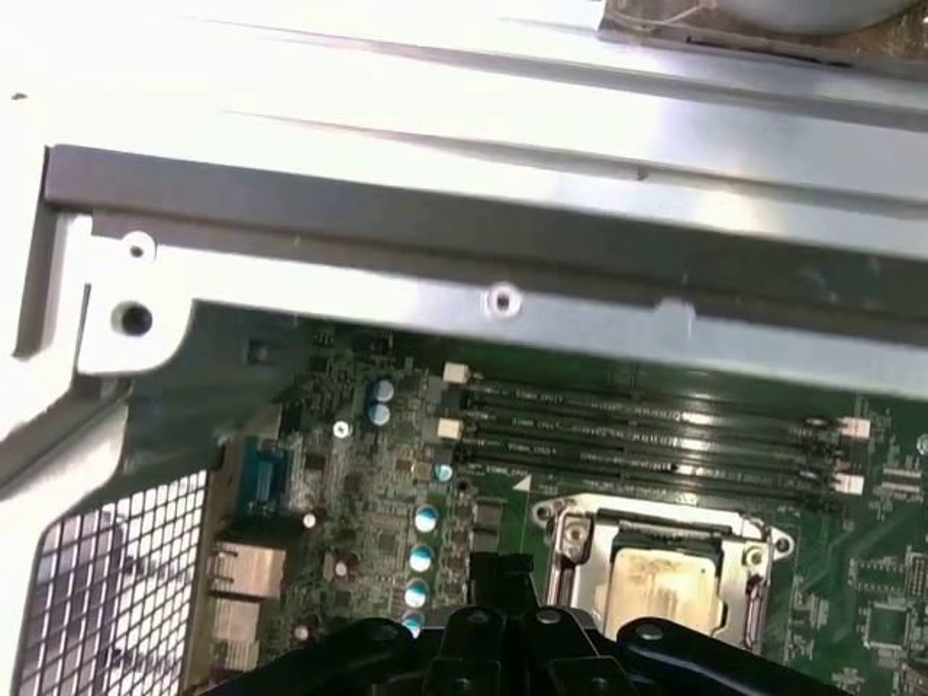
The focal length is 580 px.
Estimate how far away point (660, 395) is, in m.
0.223
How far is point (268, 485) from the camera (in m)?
0.218
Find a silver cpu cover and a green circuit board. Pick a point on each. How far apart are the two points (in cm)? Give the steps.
Silver cpu cover: at (632, 558), depth ≈ 21.4 cm
Green circuit board: at (363, 460), depth ≈ 22.4 cm
Difference across the image ≈ 10.8 cm
Depth difference = 22.4 − 21.4 = 1.0 cm
Total distance = √(difference across the image² + depth difference²) = √(10.8² + 1.0²) = 10.8 cm
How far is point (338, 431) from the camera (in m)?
0.223
